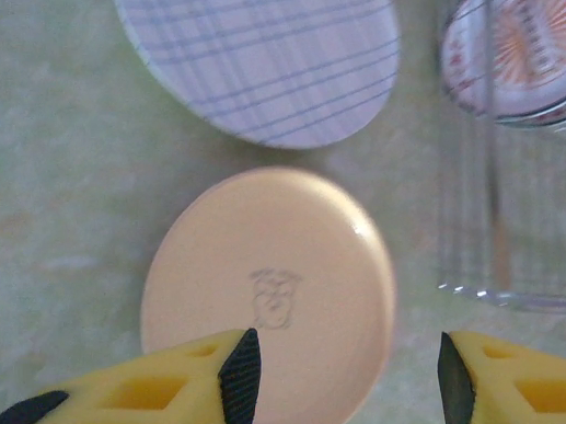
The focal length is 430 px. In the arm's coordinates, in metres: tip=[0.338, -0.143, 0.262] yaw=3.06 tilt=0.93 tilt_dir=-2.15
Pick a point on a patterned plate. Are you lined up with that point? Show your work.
Patterned plate: at (265, 26)
Going straight down, the gripper lands at: (161, 310)
Error right in the picture ~ 0.051 m
Error up in the picture ~ 0.231 m
Picture right, in the arm's axes = (cos(yaw), sin(yaw)) = (cos(3.06), sin(3.06)) = (-0.997, 0.082)
Picture up, in the arm's axes = (-sin(yaw), cos(yaw)) = (-0.082, -0.997)
Move = error right * picture right + error up * picture up = 0.051 * (-0.997, 0.082) + 0.231 * (-0.082, -0.997) = (-0.070, -0.226) m
Goal = tip + move = (0.338, -0.143) + (-0.070, -0.226) = (0.268, -0.369) m
Distance to move = sqrt((-0.070)**2 + (-0.226)**2) = 0.237 m
Lined up (within 0.02 m)? 0.237 >= 0.02, so no
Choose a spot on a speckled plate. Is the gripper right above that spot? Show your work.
Speckled plate: at (275, 253)
Going straight down, the gripper lands at: (161, 310)
Error right in the picture ~ 0.082 m
Error up in the picture ~ 0.046 m
Picture right, in the arm's axes = (cos(yaw), sin(yaw)) = (cos(3.06), sin(3.06)) = (-0.997, 0.082)
Picture up, in the arm's axes = (-sin(yaw), cos(yaw)) = (-0.082, -0.997)
Move = error right * picture right + error up * picture up = 0.082 * (-0.997, 0.082) + 0.046 * (-0.082, -0.997) = (-0.086, -0.039) m
Goal = tip + move = (0.338, -0.143) + (-0.086, -0.039) = (0.252, -0.182) m
Distance to move = sqrt((-0.086)**2 + (-0.039)**2) = 0.094 m
Lined up (within 0.02 m)? 0.094 >= 0.02, so no
